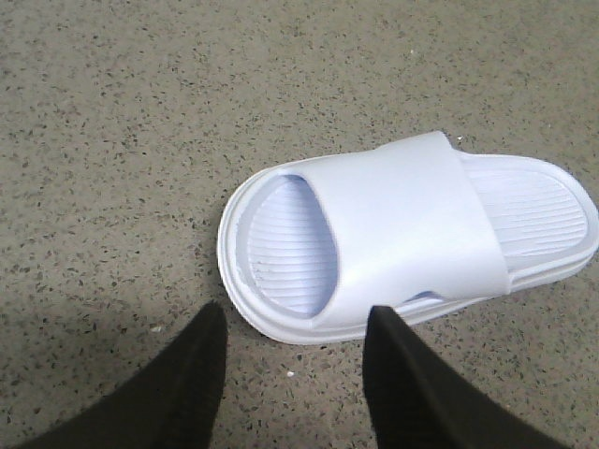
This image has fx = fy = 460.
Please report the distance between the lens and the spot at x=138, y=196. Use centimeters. ~23.7 cm
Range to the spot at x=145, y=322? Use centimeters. ~20.9 cm
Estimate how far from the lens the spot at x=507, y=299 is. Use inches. ~10.9 in
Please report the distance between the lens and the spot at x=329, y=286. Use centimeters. ~21.7 cm
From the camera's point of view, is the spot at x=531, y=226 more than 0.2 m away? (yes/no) Yes
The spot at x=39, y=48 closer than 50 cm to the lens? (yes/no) Yes
